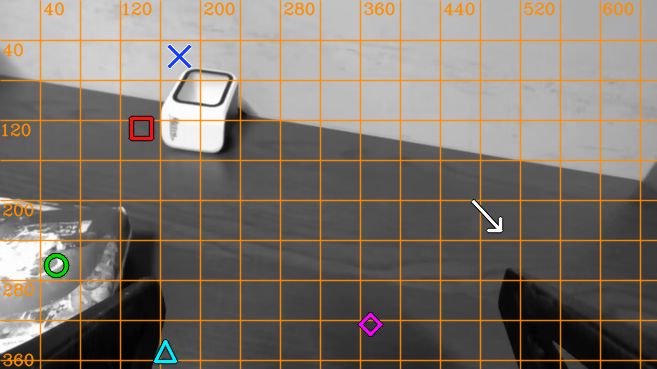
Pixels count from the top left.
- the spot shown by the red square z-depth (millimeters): 519
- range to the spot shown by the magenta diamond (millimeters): 278
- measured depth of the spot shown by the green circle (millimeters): 211
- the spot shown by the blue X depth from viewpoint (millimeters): 571
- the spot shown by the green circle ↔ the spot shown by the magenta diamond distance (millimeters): 229
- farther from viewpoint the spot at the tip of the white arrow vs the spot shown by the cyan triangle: spot at the tip of the white arrow
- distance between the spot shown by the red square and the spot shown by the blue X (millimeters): 147
